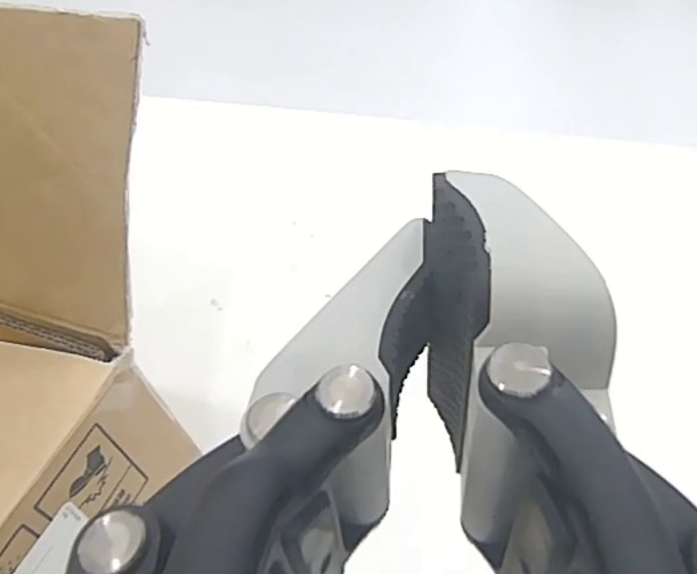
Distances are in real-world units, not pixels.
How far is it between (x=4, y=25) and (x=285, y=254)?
0.899 feet

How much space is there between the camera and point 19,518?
234 mm

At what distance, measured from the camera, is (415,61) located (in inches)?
70.04

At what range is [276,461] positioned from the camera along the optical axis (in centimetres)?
8.2

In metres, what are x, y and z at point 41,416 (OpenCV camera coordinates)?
(-0.114, 0.047, 0.256)

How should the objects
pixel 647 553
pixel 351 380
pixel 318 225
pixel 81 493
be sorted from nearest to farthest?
pixel 647 553 < pixel 351 380 < pixel 81 493 < pixel 318 225

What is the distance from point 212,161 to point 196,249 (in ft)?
0.360

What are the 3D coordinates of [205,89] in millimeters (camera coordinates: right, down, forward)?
(-416, -556, 1830)

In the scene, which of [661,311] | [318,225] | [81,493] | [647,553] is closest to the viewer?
[647,553]

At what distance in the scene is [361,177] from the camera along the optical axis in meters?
0.547

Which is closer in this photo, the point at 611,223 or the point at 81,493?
the point at 81,493

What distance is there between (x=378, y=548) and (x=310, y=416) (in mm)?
295

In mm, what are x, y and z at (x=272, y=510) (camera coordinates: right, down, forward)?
(-9, 26, 77)

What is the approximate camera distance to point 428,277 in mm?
110

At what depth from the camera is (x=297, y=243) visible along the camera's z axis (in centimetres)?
50.6

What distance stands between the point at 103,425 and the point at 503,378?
217mm

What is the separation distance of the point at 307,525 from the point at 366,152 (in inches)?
19.92

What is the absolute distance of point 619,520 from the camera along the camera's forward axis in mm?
68

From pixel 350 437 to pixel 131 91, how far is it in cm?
19.8

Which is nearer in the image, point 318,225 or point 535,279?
point 535,279

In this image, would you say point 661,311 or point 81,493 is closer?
point 81,493

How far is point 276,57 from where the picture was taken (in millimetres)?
1895

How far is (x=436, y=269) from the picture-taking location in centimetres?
11.1
